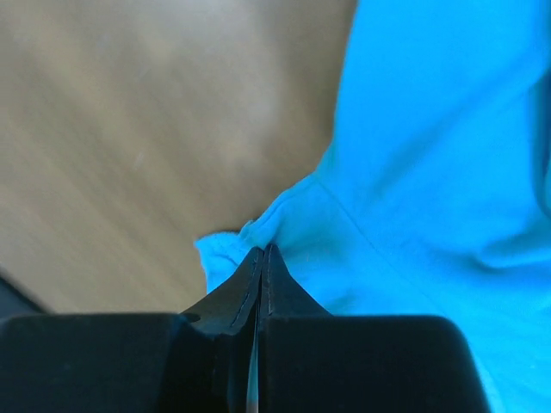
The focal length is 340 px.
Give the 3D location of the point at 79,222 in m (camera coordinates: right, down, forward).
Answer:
(-0.104, 0.007, 0.177)

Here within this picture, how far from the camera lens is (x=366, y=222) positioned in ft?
0.441

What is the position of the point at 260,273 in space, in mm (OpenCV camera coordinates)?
(-5, 20, 109)

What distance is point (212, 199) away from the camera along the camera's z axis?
0.152 meters

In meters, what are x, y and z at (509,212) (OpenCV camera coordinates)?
(0.080, 0.001, 0.117)

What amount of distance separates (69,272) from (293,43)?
0.185 m

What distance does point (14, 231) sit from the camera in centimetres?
19.3

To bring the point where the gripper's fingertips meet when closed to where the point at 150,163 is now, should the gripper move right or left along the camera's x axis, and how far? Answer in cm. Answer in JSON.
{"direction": "left", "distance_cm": 5.0}

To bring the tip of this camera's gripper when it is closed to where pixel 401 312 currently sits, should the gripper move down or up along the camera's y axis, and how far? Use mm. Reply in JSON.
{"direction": "down", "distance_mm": 29}

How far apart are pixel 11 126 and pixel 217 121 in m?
0.099

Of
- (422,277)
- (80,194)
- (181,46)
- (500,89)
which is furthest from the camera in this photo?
(80,194)

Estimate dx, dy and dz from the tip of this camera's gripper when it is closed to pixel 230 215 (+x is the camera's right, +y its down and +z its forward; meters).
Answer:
(-0.016, -0.016, 0.006)

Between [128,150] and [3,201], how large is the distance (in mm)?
91

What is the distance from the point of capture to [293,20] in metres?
0.106

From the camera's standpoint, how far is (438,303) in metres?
0.148

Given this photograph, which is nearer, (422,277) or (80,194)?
(422,277)

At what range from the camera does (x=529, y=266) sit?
127mm

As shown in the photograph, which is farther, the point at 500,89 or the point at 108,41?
the point at 108,41

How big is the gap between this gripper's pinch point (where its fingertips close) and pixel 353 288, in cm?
4.4

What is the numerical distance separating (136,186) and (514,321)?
177mm

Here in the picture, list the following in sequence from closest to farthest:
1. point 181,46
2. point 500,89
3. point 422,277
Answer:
point 500,89 < point 181,46 < point 422,277

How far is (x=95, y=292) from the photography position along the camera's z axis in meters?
0.210

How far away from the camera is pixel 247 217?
15.4cm

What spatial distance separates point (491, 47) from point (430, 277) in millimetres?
87

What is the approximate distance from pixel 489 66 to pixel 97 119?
0.142 m

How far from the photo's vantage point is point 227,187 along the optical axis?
0.482ft
